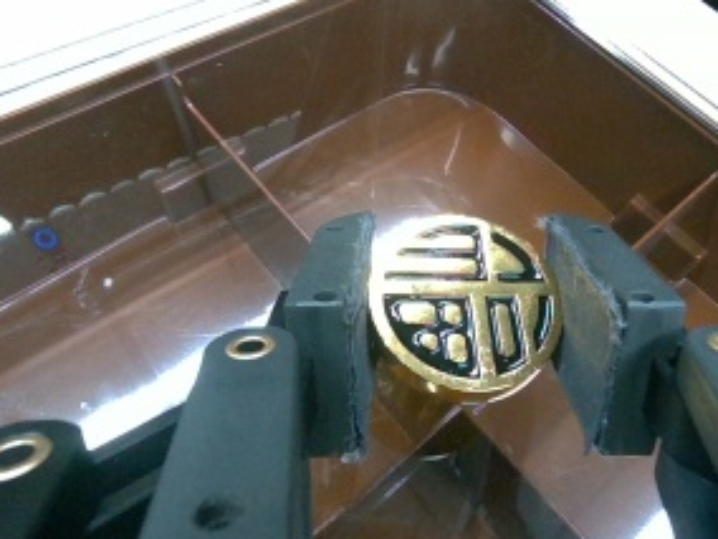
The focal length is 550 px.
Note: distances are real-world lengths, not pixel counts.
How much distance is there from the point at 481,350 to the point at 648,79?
135 millimetres

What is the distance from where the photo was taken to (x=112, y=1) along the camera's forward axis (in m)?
0.272

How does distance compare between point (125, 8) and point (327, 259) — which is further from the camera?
point (125, 8)

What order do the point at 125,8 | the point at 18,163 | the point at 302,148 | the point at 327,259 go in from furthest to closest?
1. the point at 125,8
2. the point at 302,148
3. the point at 18,163
4. the point at 327,259

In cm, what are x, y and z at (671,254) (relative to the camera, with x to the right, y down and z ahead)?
(11.5, -0.6, 18.9)

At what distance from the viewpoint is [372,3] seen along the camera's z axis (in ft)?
0.656

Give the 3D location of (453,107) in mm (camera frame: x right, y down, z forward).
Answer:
(43, -72, 243)

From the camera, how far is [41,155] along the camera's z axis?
161mm

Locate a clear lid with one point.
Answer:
(82, 345)

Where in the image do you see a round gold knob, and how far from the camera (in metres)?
[463, 304], 0.101 metres

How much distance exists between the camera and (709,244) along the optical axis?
0.603 feet

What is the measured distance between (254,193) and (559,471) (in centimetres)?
12.8

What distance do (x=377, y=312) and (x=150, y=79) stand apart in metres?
0.110

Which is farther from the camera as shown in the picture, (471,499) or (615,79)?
(615,79)

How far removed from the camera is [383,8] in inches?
8.02

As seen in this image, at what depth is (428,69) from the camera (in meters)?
0.239

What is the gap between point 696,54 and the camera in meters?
0.284

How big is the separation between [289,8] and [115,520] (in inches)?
6.32

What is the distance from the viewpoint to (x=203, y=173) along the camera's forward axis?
199 mm
